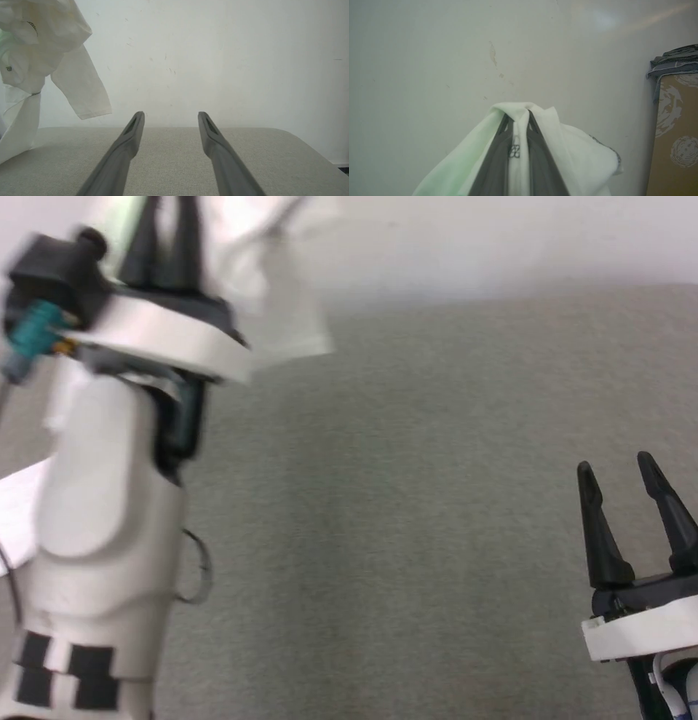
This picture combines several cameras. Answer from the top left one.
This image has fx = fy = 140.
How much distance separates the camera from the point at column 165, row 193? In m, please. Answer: 0.264 meters.
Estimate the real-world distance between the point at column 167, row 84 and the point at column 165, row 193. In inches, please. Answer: 17.5 inches.
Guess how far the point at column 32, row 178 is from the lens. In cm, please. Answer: 30.4 centimeters.
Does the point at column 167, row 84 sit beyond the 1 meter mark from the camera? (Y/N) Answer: N.
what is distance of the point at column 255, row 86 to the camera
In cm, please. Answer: 59.7 centimeters.
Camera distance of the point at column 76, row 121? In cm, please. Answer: 75.8 centimeters.
